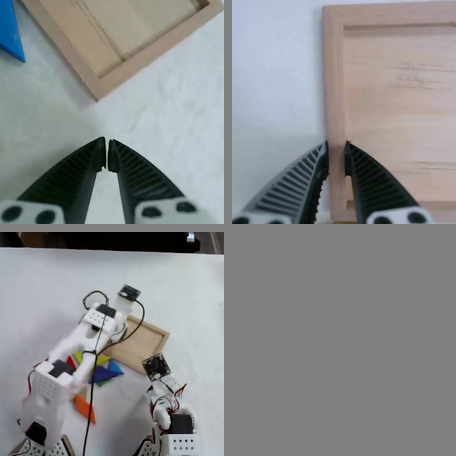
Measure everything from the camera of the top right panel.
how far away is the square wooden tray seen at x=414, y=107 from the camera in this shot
Approx. 0.143 meters
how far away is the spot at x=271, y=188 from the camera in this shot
Approx. 0.089 meters
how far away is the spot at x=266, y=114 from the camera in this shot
Approx. 0.145 meters
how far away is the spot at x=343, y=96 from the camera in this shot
Approx. 0.136 meters
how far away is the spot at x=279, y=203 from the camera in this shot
Approx. 0.083 meters
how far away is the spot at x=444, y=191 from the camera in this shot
Approx. 0.145 meters
